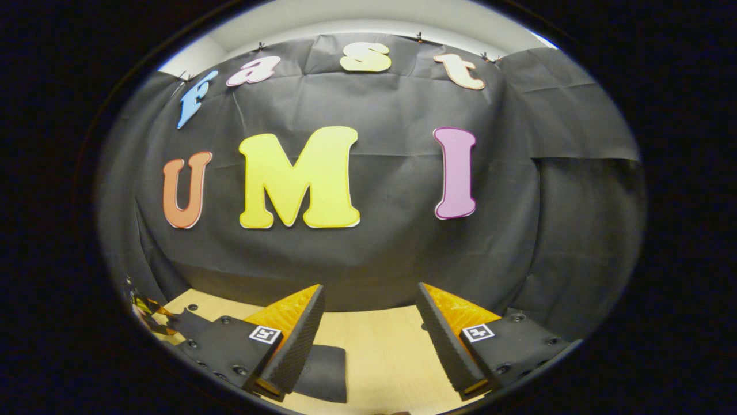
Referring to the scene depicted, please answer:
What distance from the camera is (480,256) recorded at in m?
0.618

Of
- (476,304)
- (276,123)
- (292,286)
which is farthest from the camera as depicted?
(476,304)

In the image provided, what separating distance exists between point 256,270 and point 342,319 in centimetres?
35.2

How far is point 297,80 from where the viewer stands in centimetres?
46.4

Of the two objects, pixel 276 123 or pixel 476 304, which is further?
pixel 476 304

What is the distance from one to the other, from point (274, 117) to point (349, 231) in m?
0.481

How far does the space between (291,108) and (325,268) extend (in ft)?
1.941

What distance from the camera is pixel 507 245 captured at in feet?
1.950

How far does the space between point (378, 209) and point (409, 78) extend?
23.32 inches

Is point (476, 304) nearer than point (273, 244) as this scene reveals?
No

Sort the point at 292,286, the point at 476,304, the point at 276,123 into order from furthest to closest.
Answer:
the point at 476,304 > the point at 292,286 > the point at 276,123

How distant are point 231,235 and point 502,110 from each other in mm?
1160

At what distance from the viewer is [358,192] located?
0.517 meters

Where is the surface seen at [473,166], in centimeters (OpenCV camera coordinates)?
(35.0, -17.4, 54.0)

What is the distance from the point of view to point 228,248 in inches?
18.39

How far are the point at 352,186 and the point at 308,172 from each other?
133 mm

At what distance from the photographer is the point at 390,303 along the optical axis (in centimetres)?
60.5

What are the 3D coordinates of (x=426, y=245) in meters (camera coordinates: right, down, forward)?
(0.182, 0.120, 0.566)

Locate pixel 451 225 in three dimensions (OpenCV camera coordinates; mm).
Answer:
(271, 50, 568)

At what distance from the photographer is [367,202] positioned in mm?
523

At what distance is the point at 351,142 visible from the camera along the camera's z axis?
1.644 ft

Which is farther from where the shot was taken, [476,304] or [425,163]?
[476,304]

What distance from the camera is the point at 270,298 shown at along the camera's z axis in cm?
53.1
